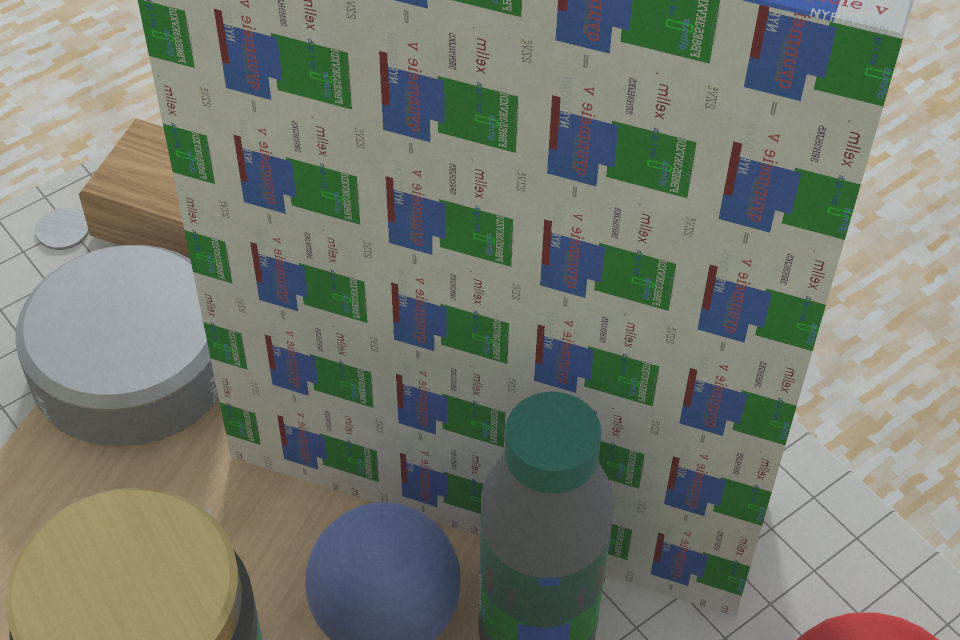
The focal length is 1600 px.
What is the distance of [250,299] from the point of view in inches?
21.96

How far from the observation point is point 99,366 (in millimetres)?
635

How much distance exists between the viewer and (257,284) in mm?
549

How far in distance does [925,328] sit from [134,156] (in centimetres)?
96.7

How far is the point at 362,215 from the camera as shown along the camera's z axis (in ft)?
1.643

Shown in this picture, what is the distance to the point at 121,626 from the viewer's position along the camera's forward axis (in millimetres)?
444

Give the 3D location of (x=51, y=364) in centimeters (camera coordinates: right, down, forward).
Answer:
(-17.0, 1.8, 63.5)

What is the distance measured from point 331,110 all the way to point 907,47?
1.376 meters

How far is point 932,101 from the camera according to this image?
66.01 inches

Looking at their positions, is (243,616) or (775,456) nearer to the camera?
(243,616)

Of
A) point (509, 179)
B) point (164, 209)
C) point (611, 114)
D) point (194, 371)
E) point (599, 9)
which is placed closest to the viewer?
point (599, 9)

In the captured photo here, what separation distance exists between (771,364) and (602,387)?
0.063 metres

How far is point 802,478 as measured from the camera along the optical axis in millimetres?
647

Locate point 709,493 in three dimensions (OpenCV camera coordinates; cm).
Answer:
(7.9, 6.0, 55.1)

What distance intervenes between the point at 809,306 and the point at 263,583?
258 mm

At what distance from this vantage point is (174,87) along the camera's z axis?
48.5cm

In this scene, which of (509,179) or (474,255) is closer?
(509,179)
